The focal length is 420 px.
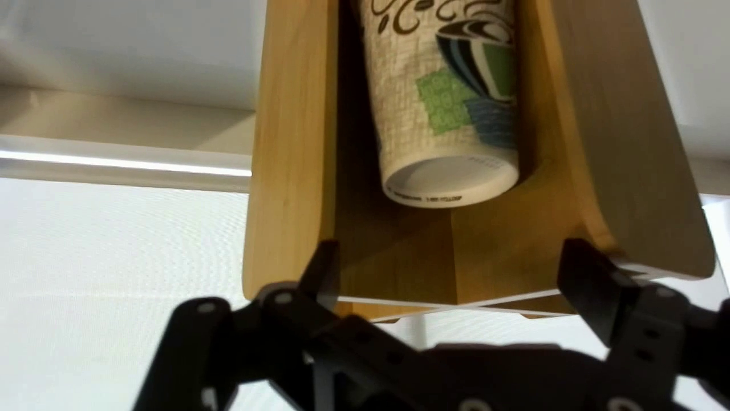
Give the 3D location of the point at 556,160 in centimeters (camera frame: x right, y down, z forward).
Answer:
(8.2, -2.1, 18.2)

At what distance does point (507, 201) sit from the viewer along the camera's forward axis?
20.7 centimetres

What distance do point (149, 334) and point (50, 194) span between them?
13.22 inches

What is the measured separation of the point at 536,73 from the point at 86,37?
0.750 metres

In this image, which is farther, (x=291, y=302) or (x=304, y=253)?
(x=304, y=253)

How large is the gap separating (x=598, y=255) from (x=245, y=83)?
75.6 centimetres

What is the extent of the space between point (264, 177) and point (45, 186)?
0.833 meters

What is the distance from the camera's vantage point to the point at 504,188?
189mm

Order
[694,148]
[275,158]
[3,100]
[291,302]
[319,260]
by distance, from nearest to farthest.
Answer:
[291,302], [319,260], [275,158], [3,100], [694,148]

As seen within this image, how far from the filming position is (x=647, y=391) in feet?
0.240

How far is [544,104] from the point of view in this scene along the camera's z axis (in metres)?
0.184

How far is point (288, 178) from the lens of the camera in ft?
0.612

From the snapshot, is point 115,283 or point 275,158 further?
point 115,283

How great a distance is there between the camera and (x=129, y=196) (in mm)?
846

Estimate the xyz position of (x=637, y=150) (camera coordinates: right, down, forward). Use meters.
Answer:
(0.108, -0.023, 0.167)

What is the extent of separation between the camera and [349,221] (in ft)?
0.672

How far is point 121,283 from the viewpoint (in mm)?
805

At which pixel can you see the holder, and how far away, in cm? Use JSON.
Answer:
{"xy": [290, 142], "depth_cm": 19.4}

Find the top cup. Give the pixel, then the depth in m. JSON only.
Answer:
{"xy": [444, 113], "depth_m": 0.163}
